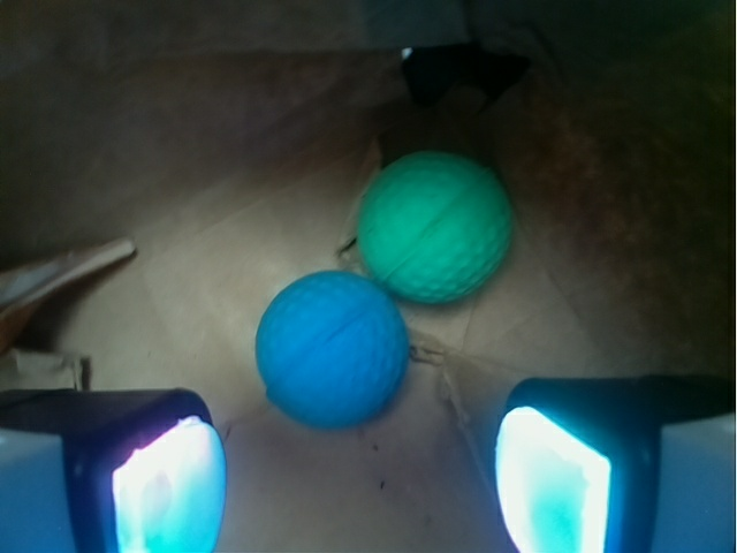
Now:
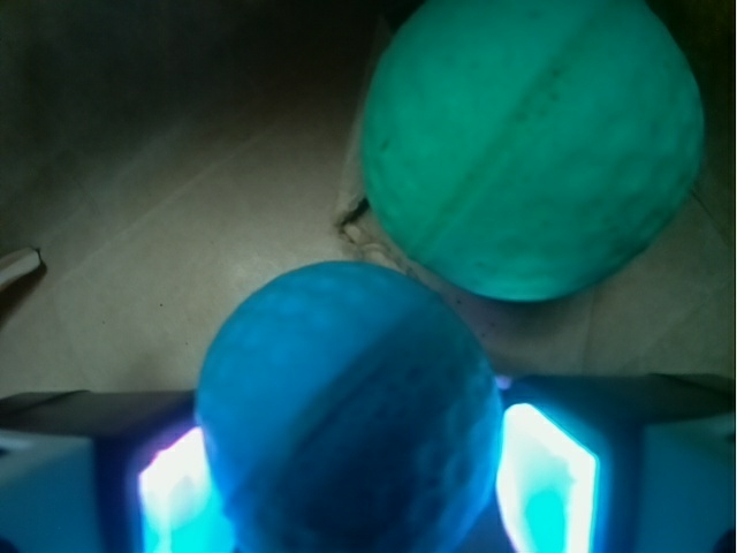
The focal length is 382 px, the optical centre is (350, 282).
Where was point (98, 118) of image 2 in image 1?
[189, 161]
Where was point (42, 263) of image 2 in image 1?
[135, 249]
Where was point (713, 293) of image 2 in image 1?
[542, 310]
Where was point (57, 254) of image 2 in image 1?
[146, 244]
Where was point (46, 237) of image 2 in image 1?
[139, 232]
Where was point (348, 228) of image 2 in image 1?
[343, 254]
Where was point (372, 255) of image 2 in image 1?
[355, 269]
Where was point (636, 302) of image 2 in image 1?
[496, 311]
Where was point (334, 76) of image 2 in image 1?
[342, 155]
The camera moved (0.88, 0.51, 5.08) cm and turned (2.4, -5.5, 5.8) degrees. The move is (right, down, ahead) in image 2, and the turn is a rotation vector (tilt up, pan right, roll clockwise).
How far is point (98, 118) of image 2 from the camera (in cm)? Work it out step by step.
In image 1: (189, 161)
Lens distortion: too large to triangulate
Depth ≈ 7.4 cm
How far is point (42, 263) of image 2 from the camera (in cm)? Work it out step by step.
In image 1: (135, 249)
Lens distortion: too large to triangulate
Depth ≈ 8.1 cm
